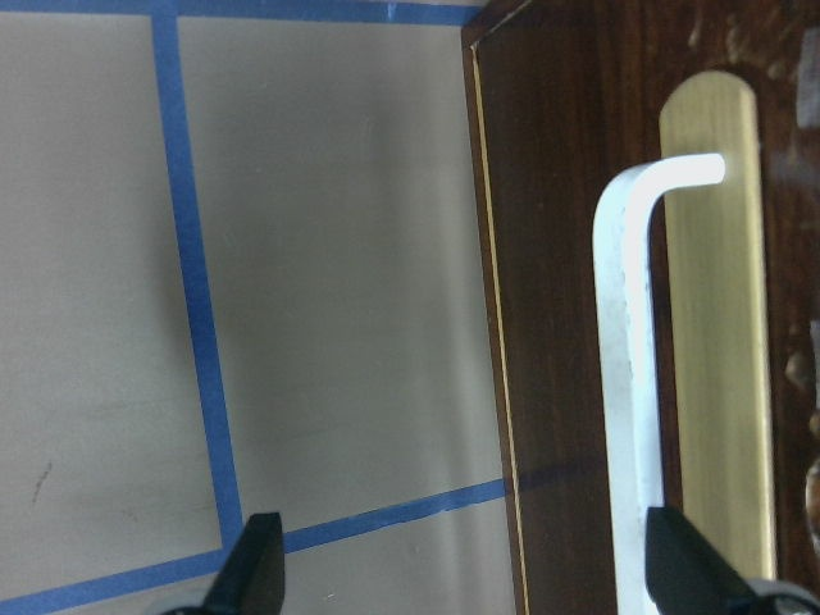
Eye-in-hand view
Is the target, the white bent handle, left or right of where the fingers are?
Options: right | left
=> right
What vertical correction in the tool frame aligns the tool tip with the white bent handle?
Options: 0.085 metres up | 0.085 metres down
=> 0.085 metres up
